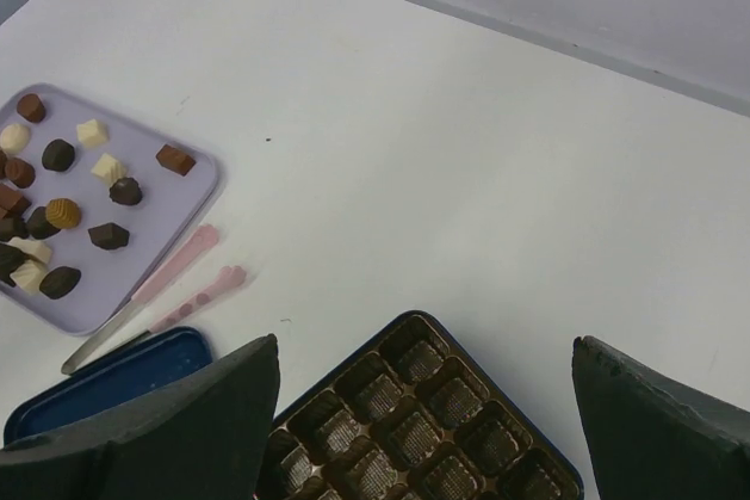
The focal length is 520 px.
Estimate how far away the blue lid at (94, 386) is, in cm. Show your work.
Real size ≈ 18.4 cm
Edge pixels: (6, 423), (206, 340)
Apparent size = √((206 - 6)² + (423 - 340)²) = 217 px
Depth = focal length · real size / apparent size = 520 · 18.4 / 217 = 44.1 cm
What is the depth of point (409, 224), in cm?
48.8
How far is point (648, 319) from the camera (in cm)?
42.7
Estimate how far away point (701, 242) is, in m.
0.45
